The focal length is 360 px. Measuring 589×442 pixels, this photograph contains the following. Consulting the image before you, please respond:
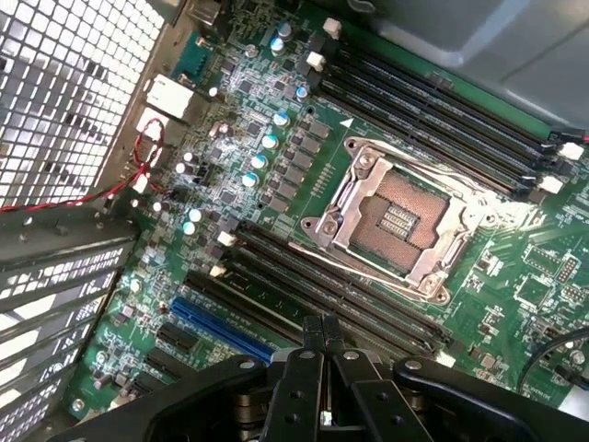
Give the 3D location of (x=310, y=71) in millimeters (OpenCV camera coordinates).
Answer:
(10, -91, 214)

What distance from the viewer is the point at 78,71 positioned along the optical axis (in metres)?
0.154

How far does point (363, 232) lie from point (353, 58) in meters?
0.104

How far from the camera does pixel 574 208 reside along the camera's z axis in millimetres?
209

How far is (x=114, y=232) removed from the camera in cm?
22.2

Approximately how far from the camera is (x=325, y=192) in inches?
8.87

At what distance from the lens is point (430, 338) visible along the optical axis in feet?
0.727

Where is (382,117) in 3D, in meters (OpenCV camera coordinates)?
(0.052, -0.064, 0.214)

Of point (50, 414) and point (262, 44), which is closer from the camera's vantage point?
point (262, 44)

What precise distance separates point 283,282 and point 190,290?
0.213 ft

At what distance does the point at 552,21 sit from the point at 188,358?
264 millimetres

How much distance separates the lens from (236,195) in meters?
0.232

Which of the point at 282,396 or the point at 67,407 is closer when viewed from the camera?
the point at 282,396

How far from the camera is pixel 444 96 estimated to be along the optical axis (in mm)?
208

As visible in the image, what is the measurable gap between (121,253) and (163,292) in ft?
0.122

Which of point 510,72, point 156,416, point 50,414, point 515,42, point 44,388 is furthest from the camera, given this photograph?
point 50,414

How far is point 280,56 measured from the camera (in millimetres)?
222

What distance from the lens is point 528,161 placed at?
0.205 meters

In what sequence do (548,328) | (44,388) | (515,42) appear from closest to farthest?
(515,42) < (548,328) < (44,388)

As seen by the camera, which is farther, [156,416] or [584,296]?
[584,296]

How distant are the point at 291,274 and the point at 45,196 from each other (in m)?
0.139

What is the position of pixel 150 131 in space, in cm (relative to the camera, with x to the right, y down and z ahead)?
(-8.2, -5.4, 20.5)

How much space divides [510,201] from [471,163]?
33mm
